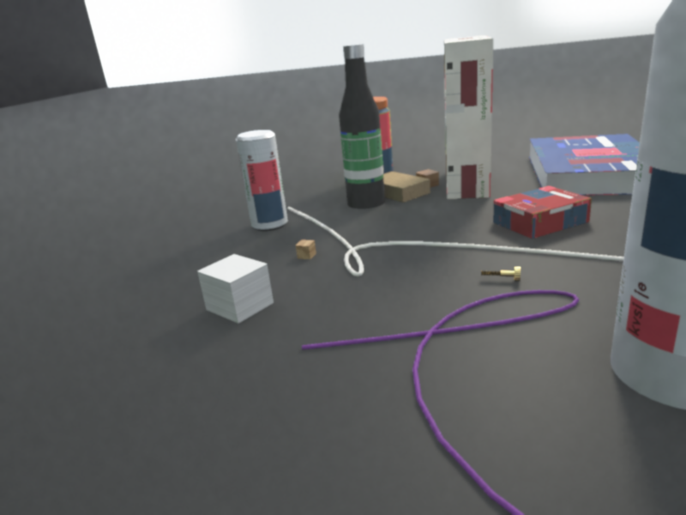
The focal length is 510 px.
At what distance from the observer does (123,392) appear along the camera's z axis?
40.7 centimetres

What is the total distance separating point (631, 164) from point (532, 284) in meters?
0.358

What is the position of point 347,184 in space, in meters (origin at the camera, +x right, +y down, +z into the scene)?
(0.007, -0.112, 0.774)

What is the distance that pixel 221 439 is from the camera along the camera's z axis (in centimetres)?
34.7

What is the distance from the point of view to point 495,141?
44.03 inches

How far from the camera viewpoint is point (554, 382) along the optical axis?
368 mm

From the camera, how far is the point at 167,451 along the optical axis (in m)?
0.342

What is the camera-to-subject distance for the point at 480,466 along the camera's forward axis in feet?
1.001

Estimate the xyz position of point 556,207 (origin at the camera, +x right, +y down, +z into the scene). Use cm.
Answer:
(25.5, -6.0, 60.8)

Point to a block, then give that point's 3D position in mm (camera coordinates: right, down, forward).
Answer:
(305, 249), at (-45, -10, 613)

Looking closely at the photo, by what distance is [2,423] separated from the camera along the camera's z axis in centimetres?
38.6

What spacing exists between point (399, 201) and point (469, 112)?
165mm

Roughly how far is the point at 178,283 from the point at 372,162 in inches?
13.02

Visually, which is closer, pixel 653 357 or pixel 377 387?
pixel 653 357

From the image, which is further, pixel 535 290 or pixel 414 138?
pixel 414 138

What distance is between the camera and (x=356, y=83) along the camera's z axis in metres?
0.715

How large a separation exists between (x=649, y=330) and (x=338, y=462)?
0.218m

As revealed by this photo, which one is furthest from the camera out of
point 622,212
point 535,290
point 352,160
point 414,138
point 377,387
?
point 414,138

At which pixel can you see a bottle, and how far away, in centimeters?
[360, 135], 73.0 centimeters

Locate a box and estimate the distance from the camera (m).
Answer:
(405, 186), 0.779 m
